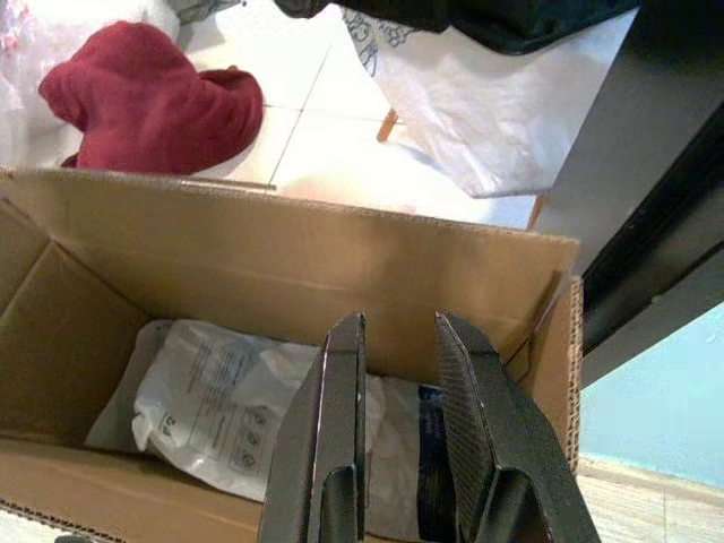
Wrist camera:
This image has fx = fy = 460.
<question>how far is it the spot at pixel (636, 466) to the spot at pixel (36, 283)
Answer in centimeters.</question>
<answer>64.5</answer>
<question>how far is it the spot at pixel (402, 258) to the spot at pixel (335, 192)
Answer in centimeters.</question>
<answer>55.9</answer>
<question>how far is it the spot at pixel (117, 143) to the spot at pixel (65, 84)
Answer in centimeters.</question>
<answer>13.0</answer>
